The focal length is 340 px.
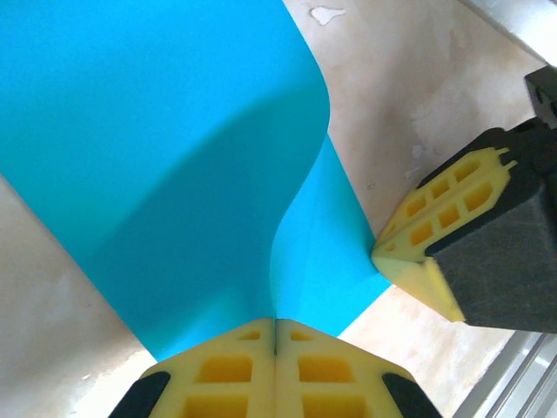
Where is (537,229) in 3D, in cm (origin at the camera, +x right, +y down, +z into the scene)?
(7.5, 0.5, 9.6)

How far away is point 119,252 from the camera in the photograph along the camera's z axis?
10.4 cm

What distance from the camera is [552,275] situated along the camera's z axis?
102mm

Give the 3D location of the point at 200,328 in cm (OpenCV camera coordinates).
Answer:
(-2.5, 4.0, 11.8)

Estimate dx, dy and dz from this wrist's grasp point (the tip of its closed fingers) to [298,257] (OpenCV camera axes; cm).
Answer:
(0.9, -1.7, 4.1)

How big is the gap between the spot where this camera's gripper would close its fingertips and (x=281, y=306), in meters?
0.039

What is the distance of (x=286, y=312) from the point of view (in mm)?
134

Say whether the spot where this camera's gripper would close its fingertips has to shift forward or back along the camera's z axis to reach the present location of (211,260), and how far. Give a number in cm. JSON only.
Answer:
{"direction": "forward", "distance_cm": 2.4}

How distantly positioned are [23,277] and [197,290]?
5.0 cm

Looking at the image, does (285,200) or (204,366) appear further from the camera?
(285,200)

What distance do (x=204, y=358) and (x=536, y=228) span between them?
0.095 meters

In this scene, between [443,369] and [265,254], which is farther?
[443,369]

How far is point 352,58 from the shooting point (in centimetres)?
13.7

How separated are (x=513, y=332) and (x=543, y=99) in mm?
156

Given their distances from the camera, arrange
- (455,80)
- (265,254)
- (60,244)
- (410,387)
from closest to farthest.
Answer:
(410,387)
(60,244)
(265,254)
(455,80)

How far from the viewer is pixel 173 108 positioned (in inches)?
4.23

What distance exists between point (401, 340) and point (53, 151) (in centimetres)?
16.5

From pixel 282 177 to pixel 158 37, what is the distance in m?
0.061

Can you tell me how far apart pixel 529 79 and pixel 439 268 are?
0.088 meters

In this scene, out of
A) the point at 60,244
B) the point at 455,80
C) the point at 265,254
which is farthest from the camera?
the point at 455,80

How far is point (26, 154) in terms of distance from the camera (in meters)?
0.091

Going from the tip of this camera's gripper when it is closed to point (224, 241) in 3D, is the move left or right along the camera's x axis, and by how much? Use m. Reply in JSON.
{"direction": "left", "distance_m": 0.017}

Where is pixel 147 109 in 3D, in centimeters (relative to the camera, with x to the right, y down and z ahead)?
(-3.8, -3.1, 10.4)

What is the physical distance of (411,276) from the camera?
0.128 meters

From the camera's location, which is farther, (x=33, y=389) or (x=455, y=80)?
(x=455, y=80)

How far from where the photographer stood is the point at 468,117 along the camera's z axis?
0.570 feet

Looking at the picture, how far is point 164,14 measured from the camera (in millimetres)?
103
